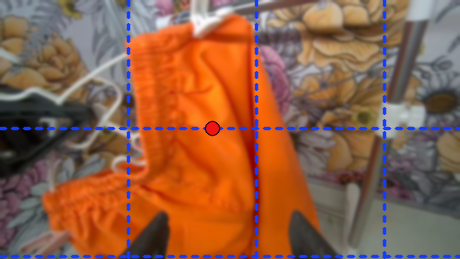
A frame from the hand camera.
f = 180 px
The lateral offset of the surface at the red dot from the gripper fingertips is 1.8 cm to the left.
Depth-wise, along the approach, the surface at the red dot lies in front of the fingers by 9.9 cm.
